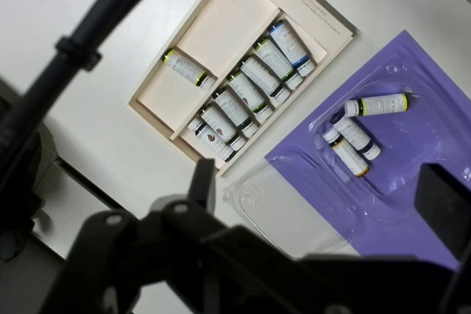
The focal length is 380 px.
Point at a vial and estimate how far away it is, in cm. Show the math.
Position in the image: (174, 59)
Opposite edges: (165, 53), (211, 86)
Apparent size = √((211 − 165)² + (86 − 53)²) = 57 px
Actual size ≈ 7.9 cm
Distance from the camera = focal length × actual size ÷ apparent size = 380 × 7.9 ÷ 57 = 52.7 cm
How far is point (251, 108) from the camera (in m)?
0.53
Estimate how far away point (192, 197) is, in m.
0.13
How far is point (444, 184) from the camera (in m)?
0.14
